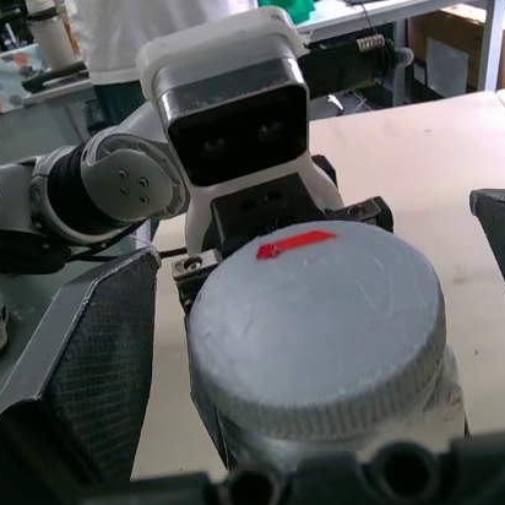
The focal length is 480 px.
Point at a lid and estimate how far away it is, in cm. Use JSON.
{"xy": [316, 331], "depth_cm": 8.0}
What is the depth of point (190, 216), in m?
0.177
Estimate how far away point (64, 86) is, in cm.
117.0
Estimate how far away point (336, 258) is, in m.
0.092
